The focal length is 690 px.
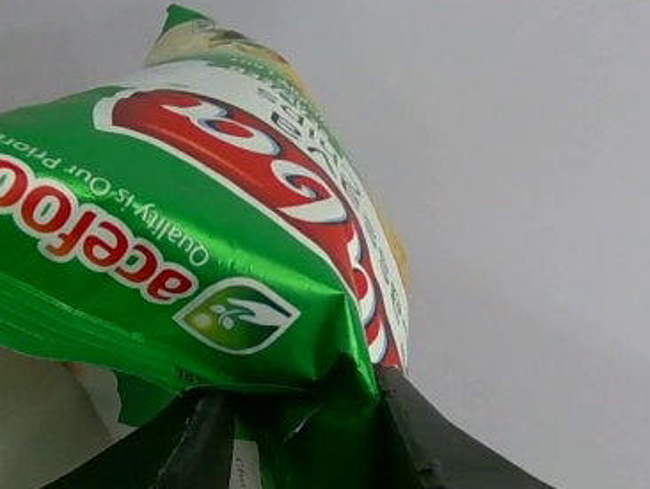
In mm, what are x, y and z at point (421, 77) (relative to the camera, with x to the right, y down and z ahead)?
(57, -98, 418)

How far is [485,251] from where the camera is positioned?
0.460 metres

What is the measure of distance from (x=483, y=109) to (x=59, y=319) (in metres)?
0.357

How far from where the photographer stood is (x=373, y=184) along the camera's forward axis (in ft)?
1.477

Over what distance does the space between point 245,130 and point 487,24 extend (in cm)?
29.7

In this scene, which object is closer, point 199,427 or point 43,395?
point 199,427

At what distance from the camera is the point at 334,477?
121 mm

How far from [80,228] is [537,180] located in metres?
0.375

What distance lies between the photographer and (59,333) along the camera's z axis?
104 millimetres

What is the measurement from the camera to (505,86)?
41.4 centimetres

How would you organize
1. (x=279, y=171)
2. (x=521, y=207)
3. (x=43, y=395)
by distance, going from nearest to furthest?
(x=279, y=171), (x=43, y=395), (x=521, y=207)

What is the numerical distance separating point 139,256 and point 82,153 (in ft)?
0.062

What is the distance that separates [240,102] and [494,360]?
384mm

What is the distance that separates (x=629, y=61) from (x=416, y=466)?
14.64 inches

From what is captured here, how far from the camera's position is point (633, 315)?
466 millimetres

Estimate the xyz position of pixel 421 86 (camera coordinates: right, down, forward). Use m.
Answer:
(0.057, -0.093, 0.420)

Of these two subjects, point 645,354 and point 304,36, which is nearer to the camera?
point 304,36

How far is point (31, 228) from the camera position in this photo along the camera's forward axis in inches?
3.88

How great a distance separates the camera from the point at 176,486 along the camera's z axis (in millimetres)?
83

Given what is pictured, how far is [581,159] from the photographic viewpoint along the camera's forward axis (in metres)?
0.426

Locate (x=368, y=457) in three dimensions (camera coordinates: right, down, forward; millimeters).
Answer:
(8, 38, 122)

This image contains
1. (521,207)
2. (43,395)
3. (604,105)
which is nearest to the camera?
(43,395)

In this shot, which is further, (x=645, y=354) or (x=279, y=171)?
(x=645, y=354)
